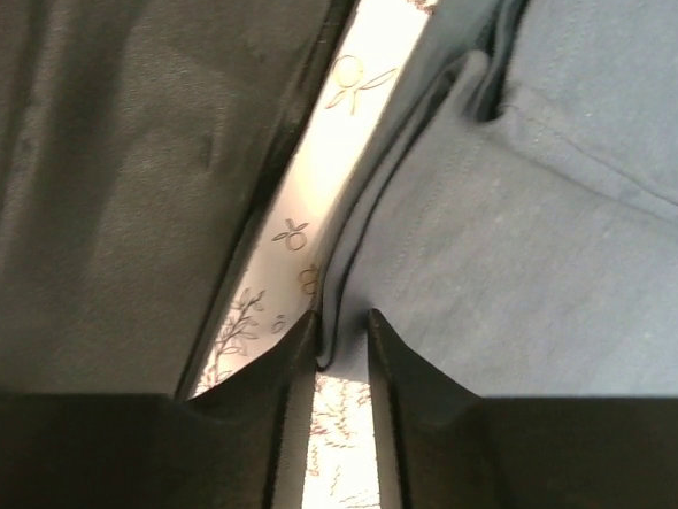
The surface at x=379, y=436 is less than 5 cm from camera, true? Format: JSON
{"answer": false}
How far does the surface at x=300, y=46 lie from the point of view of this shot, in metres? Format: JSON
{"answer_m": 0.122}
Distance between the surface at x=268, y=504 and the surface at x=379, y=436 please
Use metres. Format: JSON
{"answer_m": 0.031}
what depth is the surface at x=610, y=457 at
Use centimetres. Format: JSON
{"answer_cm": 3.1}
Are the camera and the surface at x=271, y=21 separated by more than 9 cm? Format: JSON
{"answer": true}
